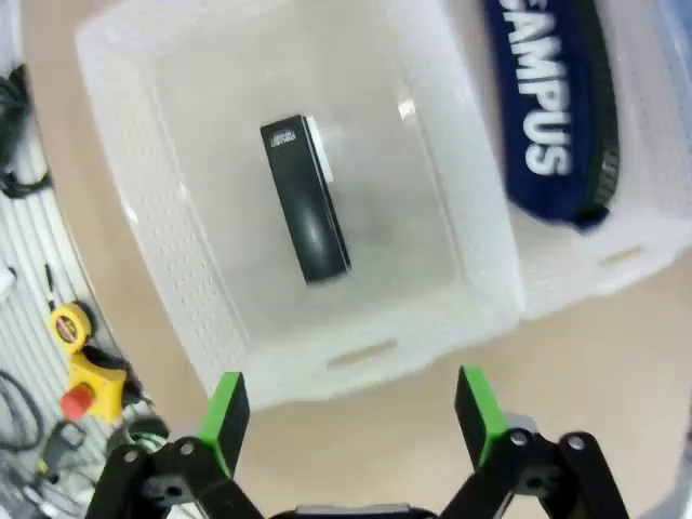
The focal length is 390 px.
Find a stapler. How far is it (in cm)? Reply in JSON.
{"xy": [305, 199], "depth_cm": 24.8}
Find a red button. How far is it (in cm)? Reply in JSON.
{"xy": [81, 395], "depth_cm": 39.5}
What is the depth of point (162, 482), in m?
0.10
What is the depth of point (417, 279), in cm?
30.6
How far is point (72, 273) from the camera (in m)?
0.44
